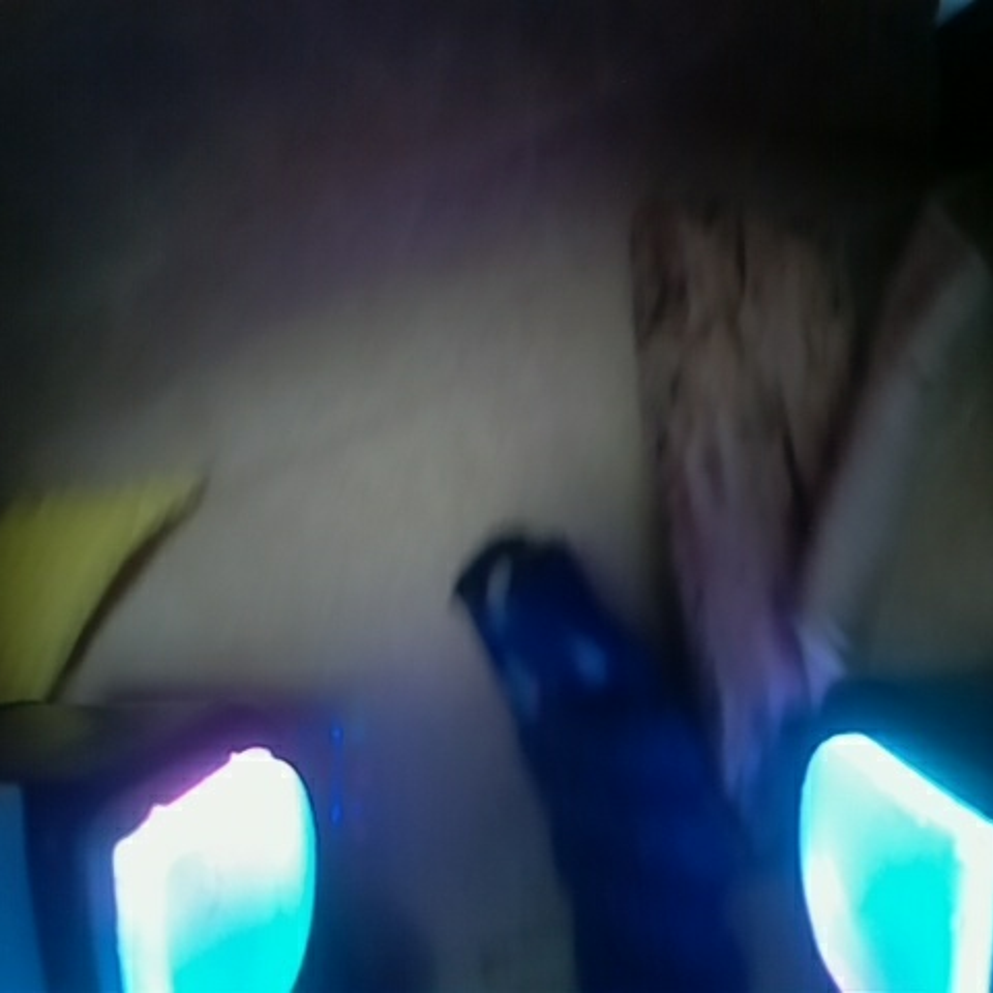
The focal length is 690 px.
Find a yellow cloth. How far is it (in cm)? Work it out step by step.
Pixel: (5, 594)
Edges: (39, 500), (60, 674)
Span in pixels = √((60 − 39)² + (674 − 500)²) = 175 px
Actual span ≈ 2.0 cm
Distance = focal length × actual span / span in pixels = 690 × 2.0 / 175 = 7.9 cm
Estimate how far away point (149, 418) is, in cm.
7.4
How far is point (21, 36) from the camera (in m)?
0.07
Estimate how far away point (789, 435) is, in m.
0.08
